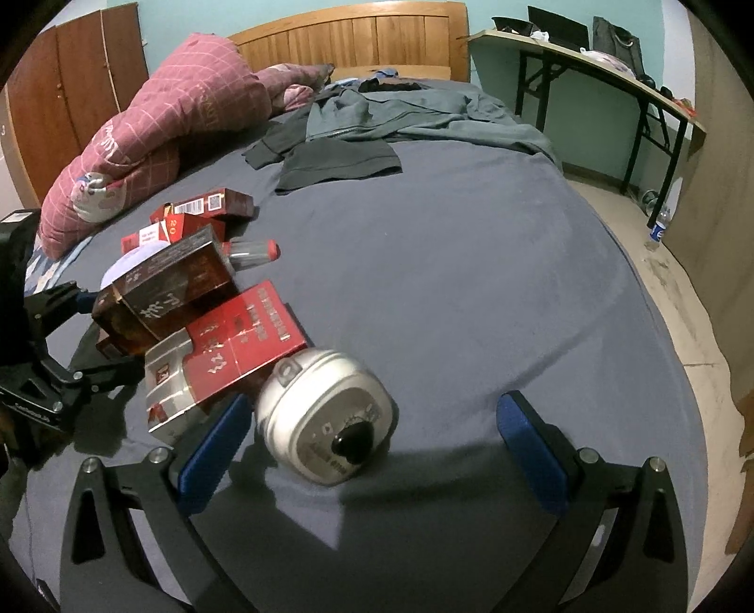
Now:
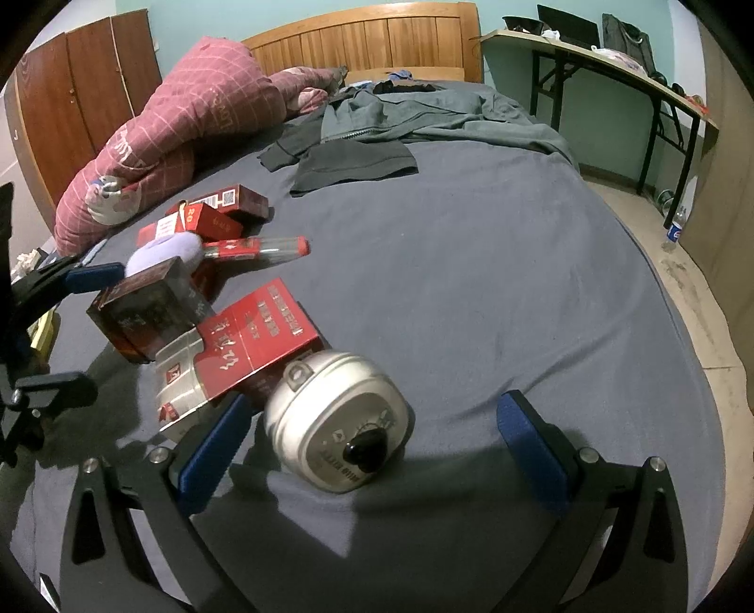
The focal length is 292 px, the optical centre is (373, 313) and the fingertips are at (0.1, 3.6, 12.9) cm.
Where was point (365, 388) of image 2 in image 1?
[351, 383]
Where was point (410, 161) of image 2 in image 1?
[394, 160]
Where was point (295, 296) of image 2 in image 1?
[283, 298]
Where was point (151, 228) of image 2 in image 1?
[134, 237]
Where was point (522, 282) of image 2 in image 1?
[502, 279]
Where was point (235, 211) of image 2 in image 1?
[221, 214]
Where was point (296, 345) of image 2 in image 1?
[283, 351]
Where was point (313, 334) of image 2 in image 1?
[300, 341]
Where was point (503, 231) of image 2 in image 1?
[484, 230]
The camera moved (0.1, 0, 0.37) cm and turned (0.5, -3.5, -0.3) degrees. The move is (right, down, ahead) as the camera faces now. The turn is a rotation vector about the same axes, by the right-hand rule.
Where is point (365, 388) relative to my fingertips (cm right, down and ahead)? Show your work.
In image 1: (351, 383)
Lens distortion: small
Without the rotation = (351, 383) rotated by (-0.5, 3.5, 0.3) degrees = (368, 385)
Shift in x = 368 - 365 = 3 px, too small to triangulate
Depth ≈ 8.2 cm
Right of the camera = (x - centre x) · depth / focal length = (365 - 373) · 8.2 / 292 = -0.2 cm
Down from the camera = (y - centre y) · depth / focal length = (388 - 313) · 8.2 / 292 = 2.1 cm
From the fingertips = (right, down, depth) - fingertips = (-0.2, 2.1, 8.2) - (0.1, 3.6, 12.9) = (-0.3, -1.5, -4.7) cm
Is that point where the fingertips would close? no
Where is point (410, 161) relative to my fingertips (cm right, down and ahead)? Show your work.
In image 1: (394, 160)
Lens distortion: too large to triangulate
Depth ≈ 27.4 cm
Right of the camera ≈ 3.9 cm
Down from the camera ≈ -15.9 cm
From the fingertips = (right, down, depth) - fingertips = (3.9, -15.9, 27.4) - (0.1, 3.6, 12.9) = (3.8, -19.5, 14.5) cm
Is that point where the fingertips would close? no
